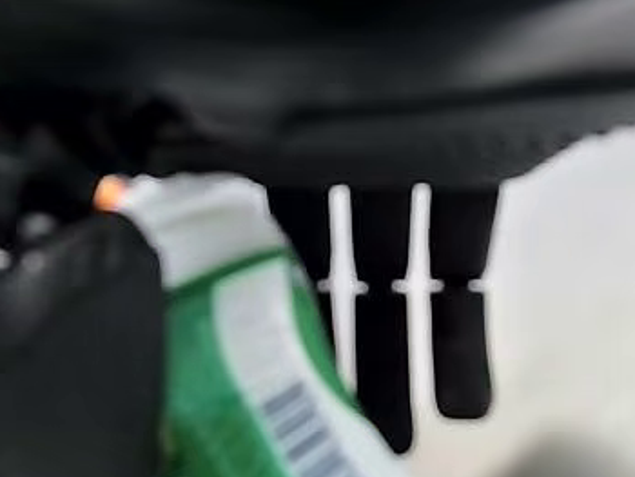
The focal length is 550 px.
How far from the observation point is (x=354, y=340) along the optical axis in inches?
5.29

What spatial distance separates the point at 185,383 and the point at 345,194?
0.192 ft

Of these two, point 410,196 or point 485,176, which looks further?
point 410,196

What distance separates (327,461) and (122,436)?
0.029 m

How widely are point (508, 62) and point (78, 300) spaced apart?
0.052 m

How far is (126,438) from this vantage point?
0.073 metres

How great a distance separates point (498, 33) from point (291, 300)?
0.177 ft

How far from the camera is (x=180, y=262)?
9.2 cm

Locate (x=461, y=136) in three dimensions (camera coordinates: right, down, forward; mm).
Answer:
(17, -12, 67)

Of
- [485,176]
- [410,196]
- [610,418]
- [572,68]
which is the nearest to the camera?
[572,68]

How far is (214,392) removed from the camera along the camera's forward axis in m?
0.083

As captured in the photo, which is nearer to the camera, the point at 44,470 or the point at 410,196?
the point at 44,470

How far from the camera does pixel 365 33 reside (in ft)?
0.174

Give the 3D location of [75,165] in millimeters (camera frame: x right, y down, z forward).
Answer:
(-28, -8, 67)

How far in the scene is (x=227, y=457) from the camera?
8.0 cm

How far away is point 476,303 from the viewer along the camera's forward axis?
128mm

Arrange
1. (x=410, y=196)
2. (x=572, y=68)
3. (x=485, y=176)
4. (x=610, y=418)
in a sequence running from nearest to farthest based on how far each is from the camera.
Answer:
(x=572, y=68) → (x=485, y=176) → (x=410, y=196) → (x=610, y=418)

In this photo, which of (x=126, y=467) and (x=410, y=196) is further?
(x=410, y=196)

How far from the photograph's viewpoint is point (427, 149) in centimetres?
7.0

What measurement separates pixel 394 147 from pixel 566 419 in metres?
0.142

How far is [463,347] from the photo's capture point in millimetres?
125

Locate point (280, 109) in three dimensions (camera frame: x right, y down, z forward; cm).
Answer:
(-0.4, -1.4, 6.1)

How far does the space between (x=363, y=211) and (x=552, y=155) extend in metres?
0.058
